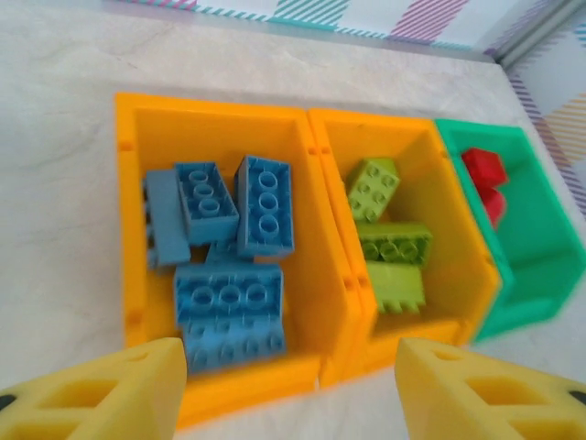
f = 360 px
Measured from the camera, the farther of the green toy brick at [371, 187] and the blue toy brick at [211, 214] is the green toy brick.
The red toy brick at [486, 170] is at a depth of 13 inches.
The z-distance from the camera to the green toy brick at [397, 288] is 11 inches.
